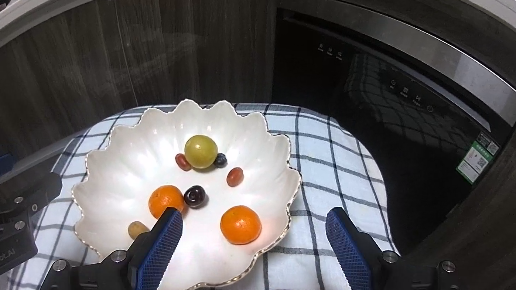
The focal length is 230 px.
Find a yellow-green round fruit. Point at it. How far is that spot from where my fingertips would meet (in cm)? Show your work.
Where the fingertips would meet: pixel (255, 210), depth: about 12.9 cm
Yellow-green round fruit: pixel (201, 152), depth: about 30.4 cm
Ahead = object depth - fingertip depth = 30.4 - 12.9 = 17.5 cm
Right of the fingertips: about -7.2 cm
Down from the fingertips: about -3.0 cm
Distance = sqrt(ahead^2 + right^2 + down^2) = sqrt(17.5^2 + (-7.2)^2 + (-3.0)^2) = 19.2 cm
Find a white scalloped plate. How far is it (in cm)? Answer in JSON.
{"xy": [118, 173], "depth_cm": 29.3}
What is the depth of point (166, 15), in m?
0.435
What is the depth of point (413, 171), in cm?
36.2
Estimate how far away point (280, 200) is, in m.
0.252
